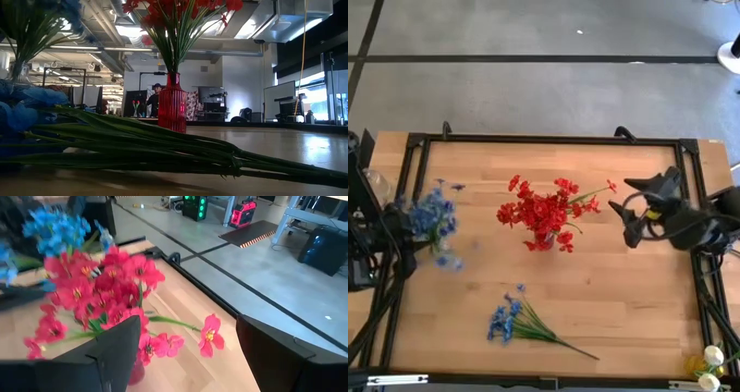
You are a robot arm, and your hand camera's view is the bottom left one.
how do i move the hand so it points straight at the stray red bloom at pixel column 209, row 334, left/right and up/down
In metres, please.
right by 0.020 m, then down by 0.029 m
